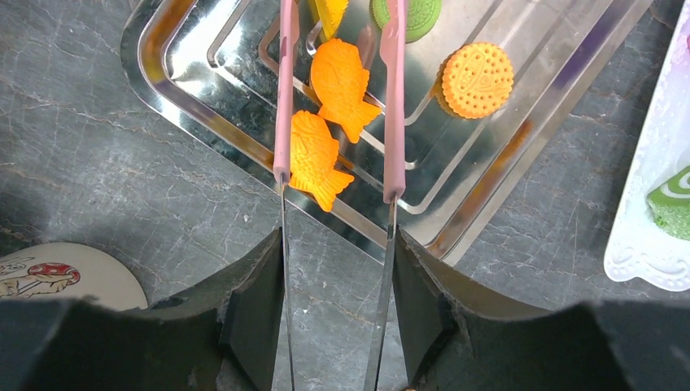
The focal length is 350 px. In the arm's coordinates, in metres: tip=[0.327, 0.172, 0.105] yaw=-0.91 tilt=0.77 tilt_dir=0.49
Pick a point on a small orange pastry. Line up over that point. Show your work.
Small orange pastry: at (317, 178)
Where the gripper would land: (321, 206)
Gap right in the picture: about -0.002 m
Gap up in the picture: about 0.018 m
Picture right, in the arm's axes = (cos(yaw), sin(yaw)) = (cos(-0.91), sin(-0.91)) = (0.614, -0.790)
Picture up, in the arm's axes = (-sin(yaw), cos(yaw)) = (0.790, 0.614)
Move = gap right * picture right + gap up * picture up = -0.002 * (0.614, -0.790) + 0.018 * (0.790, 0.614) = (0.013, 0.013) m
Target = tip + move = (0.327, 0.172) + (0.013, 0.013) = (0.340, 0.185) m
Length of the move = sqrt(0.013^2 + 0.013^2) = 0.018 m
Lined up to begin with (within 0.02 m)? 0.018 < 0.02, so yes
